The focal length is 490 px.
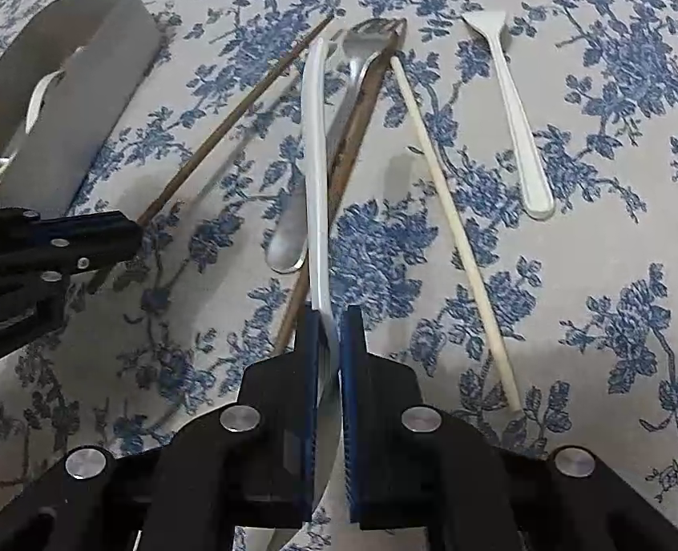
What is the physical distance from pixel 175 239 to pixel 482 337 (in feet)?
0.505

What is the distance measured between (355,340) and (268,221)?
0.438 ft

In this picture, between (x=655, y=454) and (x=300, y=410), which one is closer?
(x=300, y=410)

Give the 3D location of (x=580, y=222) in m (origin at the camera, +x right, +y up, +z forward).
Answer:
(0.104, 0.020, 0.193)

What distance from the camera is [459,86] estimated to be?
0.240 meters

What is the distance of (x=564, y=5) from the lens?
0.820 feet

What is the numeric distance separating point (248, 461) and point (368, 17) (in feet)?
0.928

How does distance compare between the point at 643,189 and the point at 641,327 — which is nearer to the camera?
the point at 641,327

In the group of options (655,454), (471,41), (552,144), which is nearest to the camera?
(655,454)

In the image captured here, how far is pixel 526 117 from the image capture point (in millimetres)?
214

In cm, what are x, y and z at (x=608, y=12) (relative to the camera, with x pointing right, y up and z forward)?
(16.9, 15.5, 23.9)

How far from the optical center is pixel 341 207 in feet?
0.740

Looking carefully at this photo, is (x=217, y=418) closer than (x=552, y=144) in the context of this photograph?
Yes

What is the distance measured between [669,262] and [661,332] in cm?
3.2

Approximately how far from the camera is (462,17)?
0.262 meters

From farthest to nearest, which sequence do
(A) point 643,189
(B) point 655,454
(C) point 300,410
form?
(A) point 643,189 > (B) point 655,454 > (C) point 300,410

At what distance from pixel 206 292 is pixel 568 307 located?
0.514 ft

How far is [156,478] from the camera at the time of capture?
69 mm

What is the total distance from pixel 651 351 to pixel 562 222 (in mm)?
68

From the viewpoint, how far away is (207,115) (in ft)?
0.902

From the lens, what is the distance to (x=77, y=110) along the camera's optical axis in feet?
0.858

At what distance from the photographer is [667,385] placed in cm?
15.6

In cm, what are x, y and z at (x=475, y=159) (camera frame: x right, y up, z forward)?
(6.4, 5.3, 21.9)
